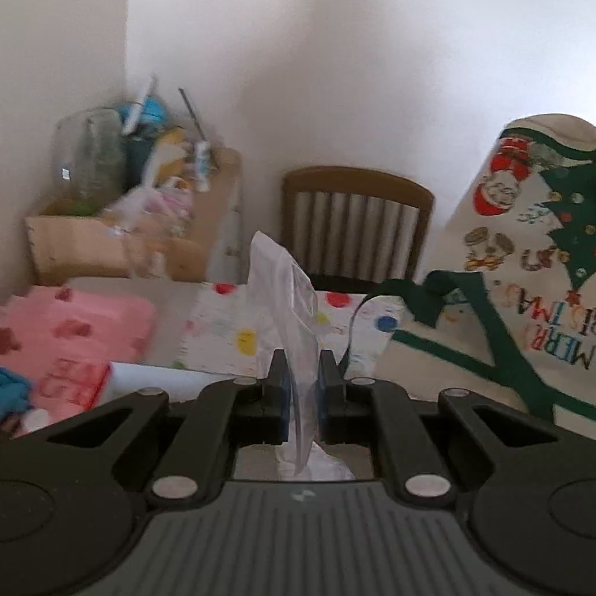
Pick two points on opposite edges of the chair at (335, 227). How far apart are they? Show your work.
Actual span ≈ 42.6 cm
Edge pixels: (280, 221), (424, 238)
Span in pixels = √((424 - 280)² + (238 - 221)²) = 145 px
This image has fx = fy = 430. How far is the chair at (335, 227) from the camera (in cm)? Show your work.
Depth = focal length × actual span / span in pixels = 430 × 42.6 / 145 = 126.3 cm
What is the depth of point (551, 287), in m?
0.184
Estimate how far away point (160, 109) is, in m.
1.055
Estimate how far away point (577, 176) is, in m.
0.190
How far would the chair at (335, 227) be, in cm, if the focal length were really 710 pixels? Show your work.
Depth = focal length × actual span / span in pixels = 710 × 42.6 / 145 = 208.6 cm
